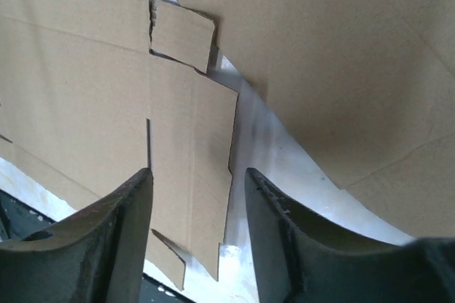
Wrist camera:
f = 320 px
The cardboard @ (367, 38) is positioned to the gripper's right.
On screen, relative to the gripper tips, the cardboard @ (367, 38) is higher.
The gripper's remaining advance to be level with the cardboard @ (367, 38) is 1.6 cm.
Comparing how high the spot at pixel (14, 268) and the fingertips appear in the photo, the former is lower.
